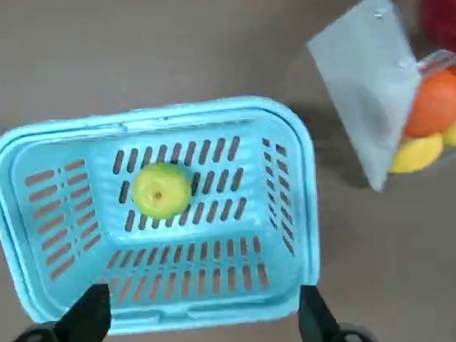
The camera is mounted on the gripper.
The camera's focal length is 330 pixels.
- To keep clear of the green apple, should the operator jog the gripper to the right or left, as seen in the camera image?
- right
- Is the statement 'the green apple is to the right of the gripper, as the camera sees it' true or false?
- false
